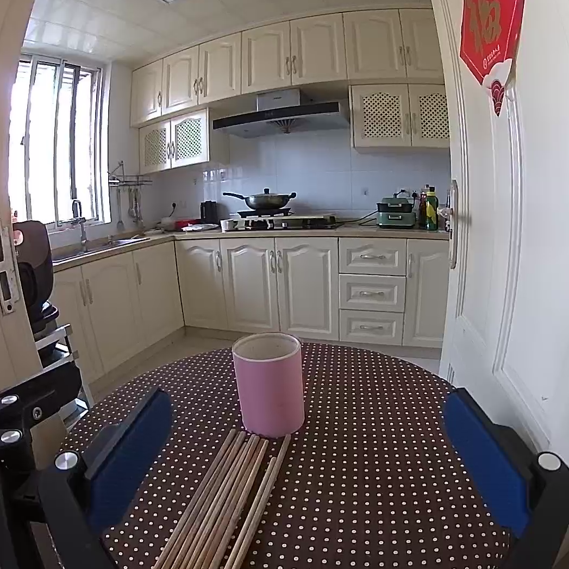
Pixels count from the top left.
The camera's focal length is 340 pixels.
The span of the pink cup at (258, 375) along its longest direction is 12 cm.
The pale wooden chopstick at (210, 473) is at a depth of 30 cm.
